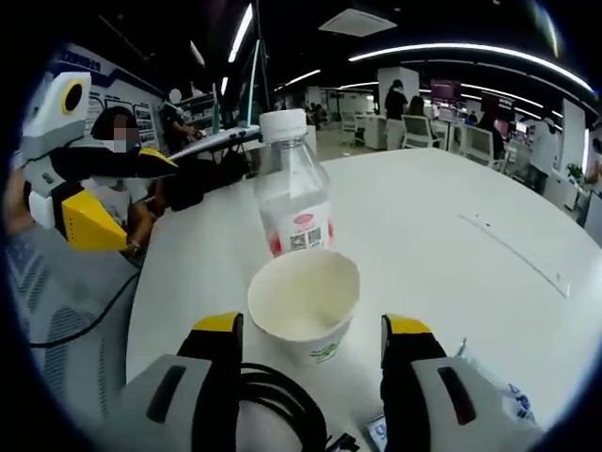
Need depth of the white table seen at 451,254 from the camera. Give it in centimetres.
22.4 centimetres
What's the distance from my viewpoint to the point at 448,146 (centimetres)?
256.5 centimetres
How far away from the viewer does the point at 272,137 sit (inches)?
4.7 inches
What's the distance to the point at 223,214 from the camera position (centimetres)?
38.4 centimetres
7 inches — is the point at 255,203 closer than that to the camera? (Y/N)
N
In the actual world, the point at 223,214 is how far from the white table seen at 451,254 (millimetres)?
416 millimetres
